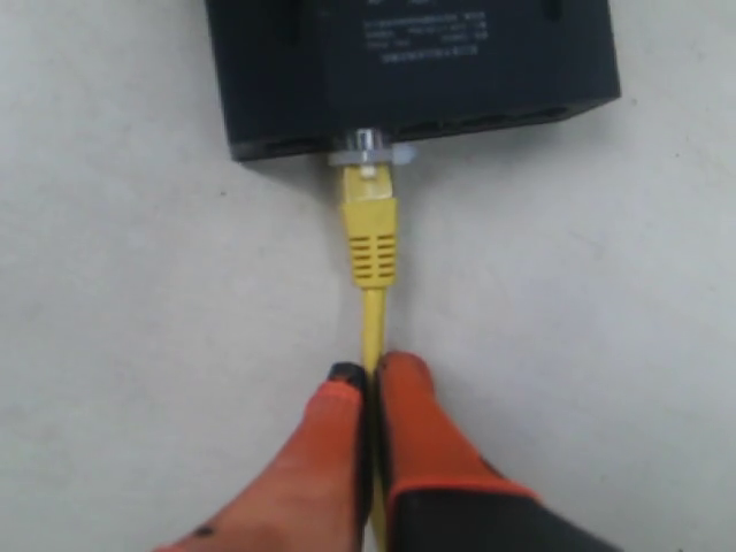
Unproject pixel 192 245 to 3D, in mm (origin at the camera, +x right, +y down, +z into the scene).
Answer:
(-40, -2, 131)

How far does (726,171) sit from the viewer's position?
0.160 metres

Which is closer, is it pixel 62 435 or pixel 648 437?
pixel 62 435

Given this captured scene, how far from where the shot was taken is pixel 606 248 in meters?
0.152

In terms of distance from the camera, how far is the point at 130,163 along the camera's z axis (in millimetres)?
128

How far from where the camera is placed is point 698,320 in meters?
0.158

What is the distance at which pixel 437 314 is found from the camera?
5.63 inches

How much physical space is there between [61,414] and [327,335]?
0.060 meters

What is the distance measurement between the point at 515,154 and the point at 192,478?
0.111 meters

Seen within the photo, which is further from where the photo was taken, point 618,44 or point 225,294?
point 618,44

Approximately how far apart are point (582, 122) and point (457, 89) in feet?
0.166

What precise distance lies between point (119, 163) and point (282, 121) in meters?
0.043

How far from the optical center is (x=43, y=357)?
0.407 ft

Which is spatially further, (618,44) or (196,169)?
(618,44)

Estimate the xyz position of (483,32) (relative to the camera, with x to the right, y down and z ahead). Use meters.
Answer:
(0.024, -0.046, 0.119)

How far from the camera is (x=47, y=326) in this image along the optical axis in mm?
124

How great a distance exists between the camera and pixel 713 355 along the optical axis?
159 millimetres

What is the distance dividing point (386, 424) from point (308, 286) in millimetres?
54

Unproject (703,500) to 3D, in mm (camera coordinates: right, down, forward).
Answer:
(93, 69, 158)

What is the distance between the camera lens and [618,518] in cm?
15.3

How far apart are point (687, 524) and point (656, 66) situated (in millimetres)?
126
